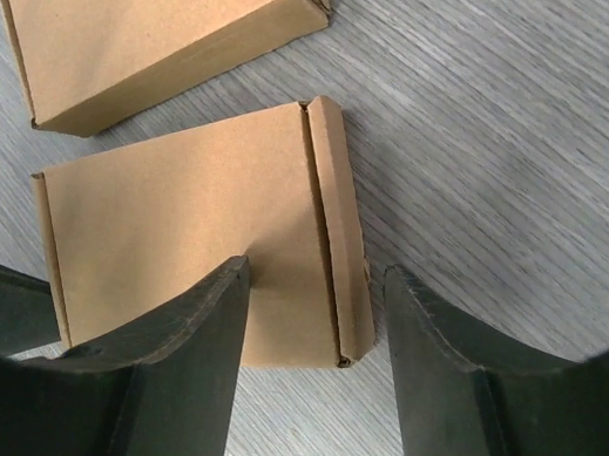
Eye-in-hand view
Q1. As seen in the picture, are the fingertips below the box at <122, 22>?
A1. Yes.

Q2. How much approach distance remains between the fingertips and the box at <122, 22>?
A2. 7.4 centimetres.

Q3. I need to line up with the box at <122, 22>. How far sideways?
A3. Left 6.9 centimetres.

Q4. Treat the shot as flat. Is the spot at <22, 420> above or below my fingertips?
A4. Below.

